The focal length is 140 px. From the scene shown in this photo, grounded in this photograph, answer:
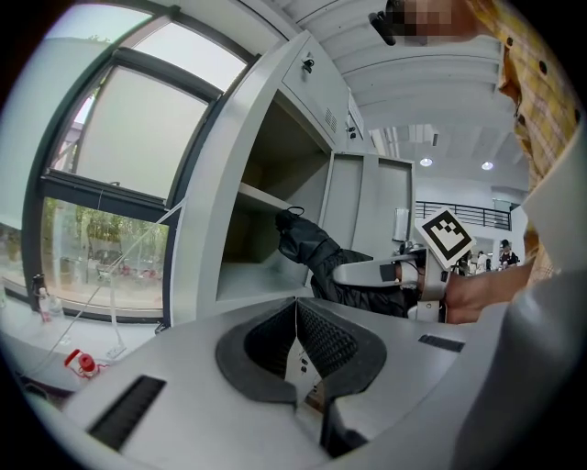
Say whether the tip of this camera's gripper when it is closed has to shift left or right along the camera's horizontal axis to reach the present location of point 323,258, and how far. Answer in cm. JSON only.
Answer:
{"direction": "right", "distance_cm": 3.5}

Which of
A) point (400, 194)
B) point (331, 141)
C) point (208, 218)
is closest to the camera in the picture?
point (208, 218)

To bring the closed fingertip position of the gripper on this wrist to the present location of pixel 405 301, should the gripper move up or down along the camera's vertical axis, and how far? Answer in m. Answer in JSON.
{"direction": "down", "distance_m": 0.028}

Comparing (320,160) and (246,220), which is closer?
(320,160)

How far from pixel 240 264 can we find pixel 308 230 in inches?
13.12

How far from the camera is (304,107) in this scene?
0.906 ft

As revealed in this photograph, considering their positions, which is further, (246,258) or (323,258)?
(246,258)

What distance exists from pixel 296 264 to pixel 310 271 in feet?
0.227

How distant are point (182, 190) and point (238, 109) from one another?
648 mm

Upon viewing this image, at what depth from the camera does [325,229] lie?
39.0cm

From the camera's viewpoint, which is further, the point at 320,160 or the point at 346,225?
the point at 320,160

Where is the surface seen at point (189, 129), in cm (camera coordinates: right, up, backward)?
(-68.7, 68.2, -64.4)

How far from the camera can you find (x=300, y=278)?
41.5 centimetres

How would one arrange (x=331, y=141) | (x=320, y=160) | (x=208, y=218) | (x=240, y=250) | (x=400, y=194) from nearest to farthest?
(x=208, y=218)
(x=400, y=194)
(x=331, y=141)
(x=320, y=160)
(x=240, y=250)

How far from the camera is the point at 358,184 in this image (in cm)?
36.6

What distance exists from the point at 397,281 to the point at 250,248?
0.577 meters

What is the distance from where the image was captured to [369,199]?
0.346m

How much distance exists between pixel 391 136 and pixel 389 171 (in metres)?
5.392

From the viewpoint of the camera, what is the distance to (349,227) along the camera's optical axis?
0.363m

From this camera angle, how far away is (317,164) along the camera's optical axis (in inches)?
17.60

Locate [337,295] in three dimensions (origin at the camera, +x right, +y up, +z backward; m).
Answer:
(0.057, -0.081, -0.171)

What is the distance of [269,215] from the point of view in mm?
567

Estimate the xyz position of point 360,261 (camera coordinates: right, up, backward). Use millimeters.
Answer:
(96, -39, -188)

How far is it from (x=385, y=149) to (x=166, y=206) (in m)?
5.514

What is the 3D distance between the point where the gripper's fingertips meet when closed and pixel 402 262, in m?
0.125

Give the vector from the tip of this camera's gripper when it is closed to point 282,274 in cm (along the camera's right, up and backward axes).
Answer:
(-5.0, -8.2, -33.8)

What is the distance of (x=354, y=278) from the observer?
0.519ft
